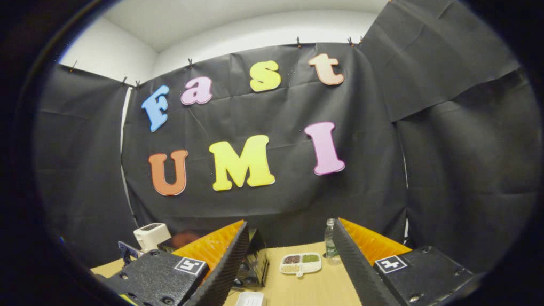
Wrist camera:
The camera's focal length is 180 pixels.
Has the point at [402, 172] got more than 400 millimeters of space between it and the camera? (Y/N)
Y

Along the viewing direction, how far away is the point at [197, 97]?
~100.1 centimeters

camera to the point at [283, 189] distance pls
~86.9 centimeters

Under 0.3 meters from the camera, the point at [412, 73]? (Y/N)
N

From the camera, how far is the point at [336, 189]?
~82.9 centimeters

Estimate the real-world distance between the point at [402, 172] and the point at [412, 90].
~51.0 centimeters

